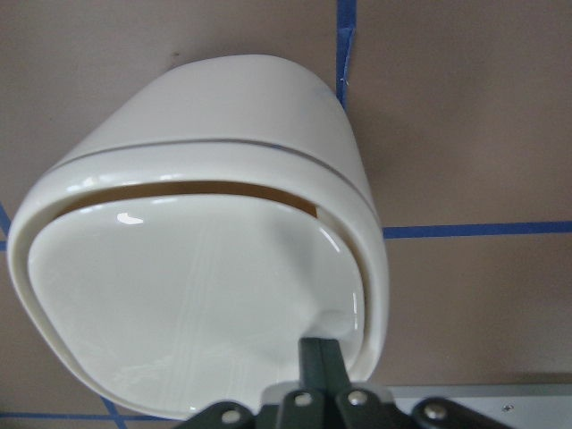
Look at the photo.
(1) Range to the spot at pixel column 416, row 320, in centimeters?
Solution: 34.0
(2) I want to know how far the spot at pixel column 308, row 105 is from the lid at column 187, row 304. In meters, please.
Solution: 0.088
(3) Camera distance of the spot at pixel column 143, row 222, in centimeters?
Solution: 11.2
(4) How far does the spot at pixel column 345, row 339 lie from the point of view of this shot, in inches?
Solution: 5.7
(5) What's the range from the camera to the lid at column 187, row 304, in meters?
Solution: 0.133
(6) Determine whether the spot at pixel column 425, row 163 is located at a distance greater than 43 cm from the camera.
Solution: No
